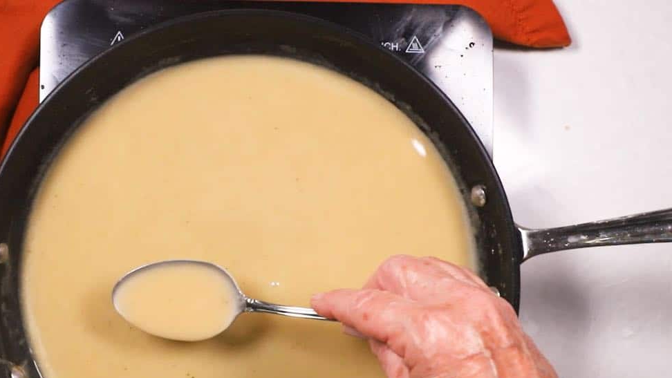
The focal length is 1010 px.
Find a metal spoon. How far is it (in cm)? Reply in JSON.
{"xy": [236, 290], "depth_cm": 57.0}
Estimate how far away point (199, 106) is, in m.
0.605
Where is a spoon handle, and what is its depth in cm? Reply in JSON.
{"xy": [282, 309], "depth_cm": 54.9}
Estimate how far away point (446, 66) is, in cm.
60.1
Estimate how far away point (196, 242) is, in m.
0.590
